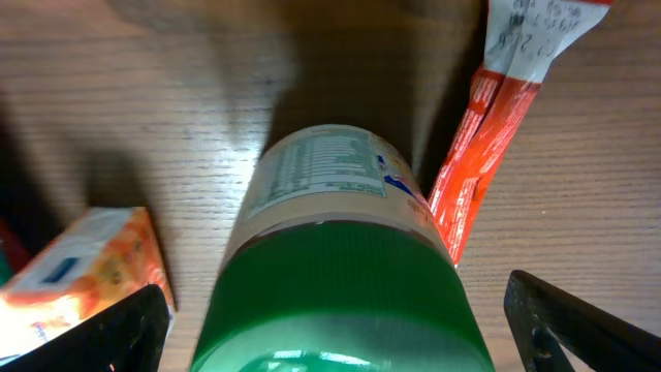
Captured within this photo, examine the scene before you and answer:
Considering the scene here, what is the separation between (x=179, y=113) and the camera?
12.5 centimetres

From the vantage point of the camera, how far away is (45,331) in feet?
0.360

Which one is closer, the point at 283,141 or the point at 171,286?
the point at 283,141

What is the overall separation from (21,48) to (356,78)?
0.115m

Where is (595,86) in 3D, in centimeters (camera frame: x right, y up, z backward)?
(9.8, 3.6, -12.1)

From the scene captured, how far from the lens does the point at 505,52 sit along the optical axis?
0.099 m

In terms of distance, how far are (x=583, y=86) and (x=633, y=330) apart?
0.305 ft

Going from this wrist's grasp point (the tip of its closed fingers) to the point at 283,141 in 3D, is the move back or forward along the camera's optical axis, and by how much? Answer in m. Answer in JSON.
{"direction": "forward", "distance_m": 0.032}

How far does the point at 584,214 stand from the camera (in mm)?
150

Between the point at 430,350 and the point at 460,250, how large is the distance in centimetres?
9.6

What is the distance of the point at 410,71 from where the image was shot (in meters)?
0.118

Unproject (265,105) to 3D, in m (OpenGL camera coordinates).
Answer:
(-0.023, 0.029, -0.124)

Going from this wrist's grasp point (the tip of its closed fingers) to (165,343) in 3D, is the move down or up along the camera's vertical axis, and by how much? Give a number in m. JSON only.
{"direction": "down", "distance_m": 0.060}

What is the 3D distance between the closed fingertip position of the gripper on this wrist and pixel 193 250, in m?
0.092

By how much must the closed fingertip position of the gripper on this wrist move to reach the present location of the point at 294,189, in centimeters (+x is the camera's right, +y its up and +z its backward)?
(-0.8, 3.3, 0.7)

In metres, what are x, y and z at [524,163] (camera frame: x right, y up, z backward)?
(0.081, 0.008, -0.137)

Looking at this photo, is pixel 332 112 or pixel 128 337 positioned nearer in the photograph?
pixel 128 337

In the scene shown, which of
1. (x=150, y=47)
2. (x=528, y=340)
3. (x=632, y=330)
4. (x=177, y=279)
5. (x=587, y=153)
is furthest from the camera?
(x=177, y=279)

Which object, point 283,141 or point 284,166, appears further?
point 283,141

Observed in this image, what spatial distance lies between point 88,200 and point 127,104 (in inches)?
2.07

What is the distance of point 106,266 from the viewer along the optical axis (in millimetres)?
120

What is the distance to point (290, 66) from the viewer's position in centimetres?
11.7

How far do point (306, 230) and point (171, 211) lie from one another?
0.100 m

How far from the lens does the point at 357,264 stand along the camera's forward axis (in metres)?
0.063

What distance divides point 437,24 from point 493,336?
177 millimetres

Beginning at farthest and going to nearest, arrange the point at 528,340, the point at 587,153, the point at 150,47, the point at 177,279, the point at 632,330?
the point at 177,279 > the point at 587,153 > the point at 150,47 > the point at 528,340 > the point at 632,330

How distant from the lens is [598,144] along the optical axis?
133 millimetres
